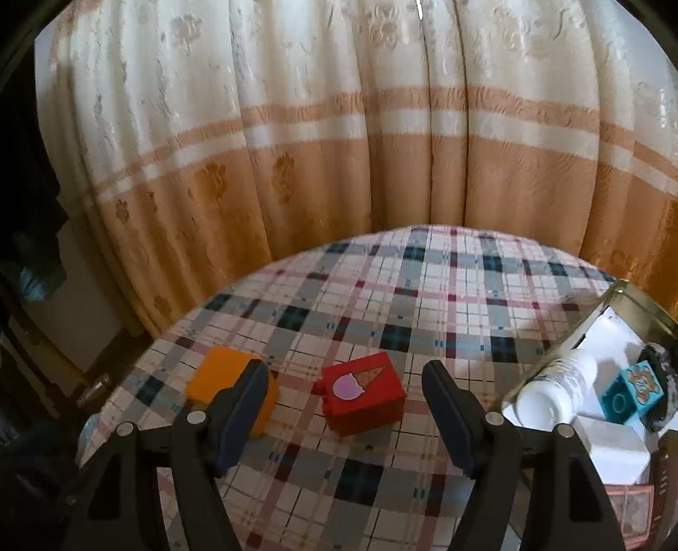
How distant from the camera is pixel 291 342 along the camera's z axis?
0.19 meters

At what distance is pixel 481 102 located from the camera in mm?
236

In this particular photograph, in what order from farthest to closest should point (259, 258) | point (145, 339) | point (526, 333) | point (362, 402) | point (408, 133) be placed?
point (145, 339), point (259, 258), point (408, 133), point (526, 333), point (362, 402)

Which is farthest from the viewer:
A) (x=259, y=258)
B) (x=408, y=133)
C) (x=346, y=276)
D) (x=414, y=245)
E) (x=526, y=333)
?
(x=259, y=258)

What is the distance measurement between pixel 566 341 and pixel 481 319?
0.08 meters

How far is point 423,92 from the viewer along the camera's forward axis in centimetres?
26.8

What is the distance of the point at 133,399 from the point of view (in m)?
0.15

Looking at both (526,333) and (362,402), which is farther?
(526,333)

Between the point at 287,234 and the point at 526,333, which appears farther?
the point at 287,234

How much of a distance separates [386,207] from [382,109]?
0.15 m

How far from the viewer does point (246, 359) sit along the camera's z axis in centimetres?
14.4

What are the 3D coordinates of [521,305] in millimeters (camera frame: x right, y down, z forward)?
(162, 24, 196)

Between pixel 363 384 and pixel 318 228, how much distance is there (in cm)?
40.2

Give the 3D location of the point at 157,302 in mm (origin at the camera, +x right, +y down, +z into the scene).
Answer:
(-615, 81, 755)

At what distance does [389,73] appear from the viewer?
0.27 metres

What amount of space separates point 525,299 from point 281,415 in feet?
0.73

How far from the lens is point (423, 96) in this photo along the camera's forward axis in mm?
271

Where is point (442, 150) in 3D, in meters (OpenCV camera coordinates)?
(0.131, -0.163, 0.299)

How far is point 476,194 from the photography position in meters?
0.31

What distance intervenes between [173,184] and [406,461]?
24.90 inches

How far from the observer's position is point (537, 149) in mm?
245

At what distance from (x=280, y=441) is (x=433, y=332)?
0.434 feet

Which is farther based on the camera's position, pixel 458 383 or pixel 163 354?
pixel 163 354
